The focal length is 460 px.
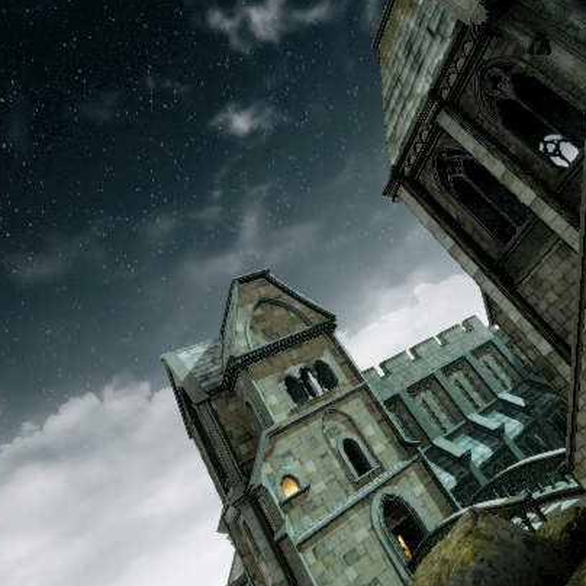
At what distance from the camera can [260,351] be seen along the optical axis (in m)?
25.2

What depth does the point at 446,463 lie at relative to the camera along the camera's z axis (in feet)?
84.9

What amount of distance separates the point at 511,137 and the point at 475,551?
11.5 metres

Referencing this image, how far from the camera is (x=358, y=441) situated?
77.7 feet

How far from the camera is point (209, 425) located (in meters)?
25.2

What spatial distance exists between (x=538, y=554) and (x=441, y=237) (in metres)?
10.9

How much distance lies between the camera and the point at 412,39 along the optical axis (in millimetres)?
16588

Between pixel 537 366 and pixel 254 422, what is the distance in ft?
48.7

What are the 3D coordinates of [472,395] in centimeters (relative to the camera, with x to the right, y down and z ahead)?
(1186, 663, 2979)

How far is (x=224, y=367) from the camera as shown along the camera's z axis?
89.6 feet

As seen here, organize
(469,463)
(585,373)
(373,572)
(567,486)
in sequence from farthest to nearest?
(469,463) > (373,572) > (567,486) > (585,373)

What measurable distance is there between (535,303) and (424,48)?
32.5ft

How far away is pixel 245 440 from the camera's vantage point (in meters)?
25.1

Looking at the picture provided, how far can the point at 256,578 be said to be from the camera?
24.7m

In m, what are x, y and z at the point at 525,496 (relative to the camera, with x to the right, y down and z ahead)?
(6.91, 5.97, 13.43)

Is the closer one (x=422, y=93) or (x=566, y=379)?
(x=566, y=379)

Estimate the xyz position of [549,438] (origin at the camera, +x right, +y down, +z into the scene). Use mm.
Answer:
(15773, 8888, 27428)

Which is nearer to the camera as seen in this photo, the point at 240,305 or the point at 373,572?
the point at 373,572

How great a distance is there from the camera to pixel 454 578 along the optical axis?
7.28 metres

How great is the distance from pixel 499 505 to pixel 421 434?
521 inches

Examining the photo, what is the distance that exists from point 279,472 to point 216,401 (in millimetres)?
5793

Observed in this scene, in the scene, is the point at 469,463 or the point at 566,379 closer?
the point at 566,379

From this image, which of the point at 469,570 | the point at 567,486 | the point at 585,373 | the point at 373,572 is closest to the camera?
the point at 469,570
